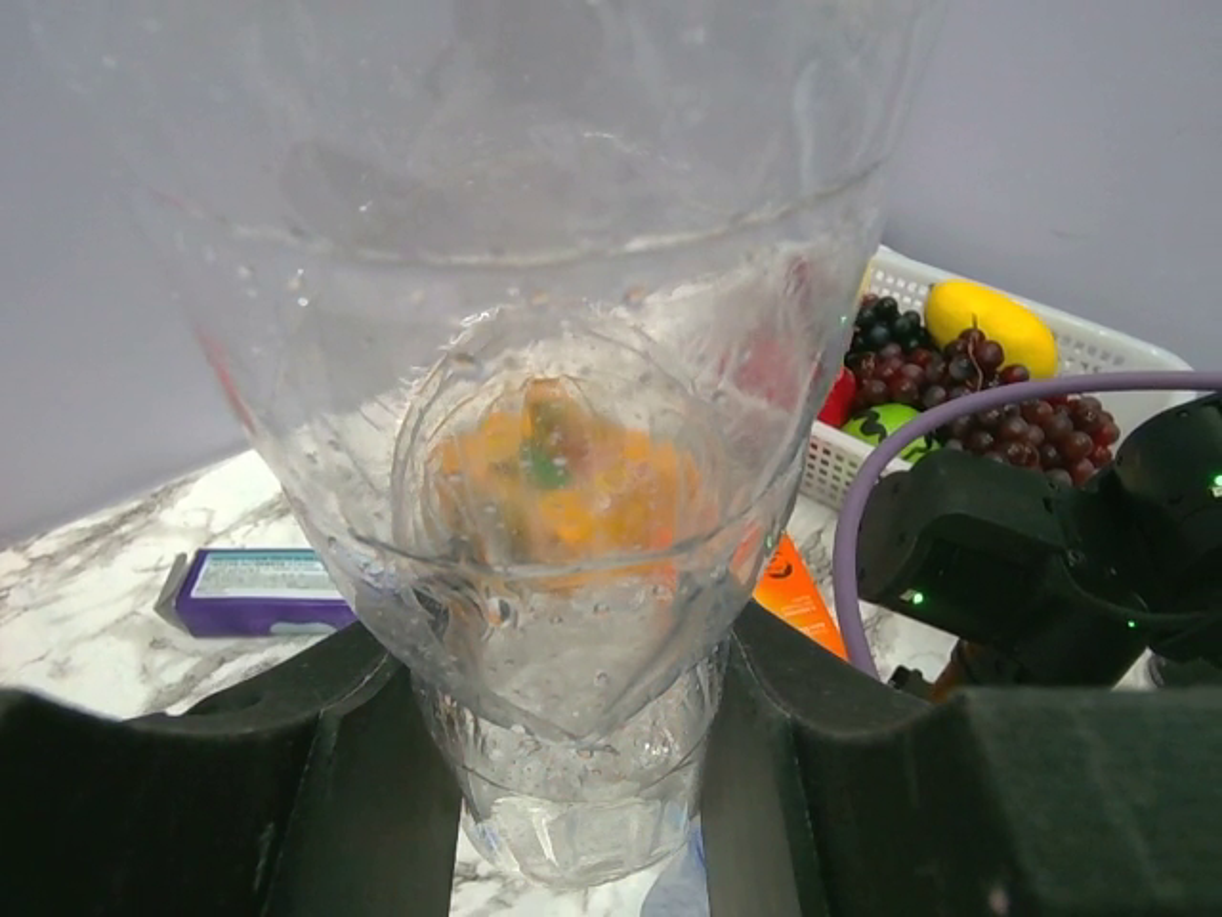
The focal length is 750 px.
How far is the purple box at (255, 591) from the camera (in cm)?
50.6
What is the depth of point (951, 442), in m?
0.546
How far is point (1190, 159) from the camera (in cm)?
66.6
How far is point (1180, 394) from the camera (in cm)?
55.0
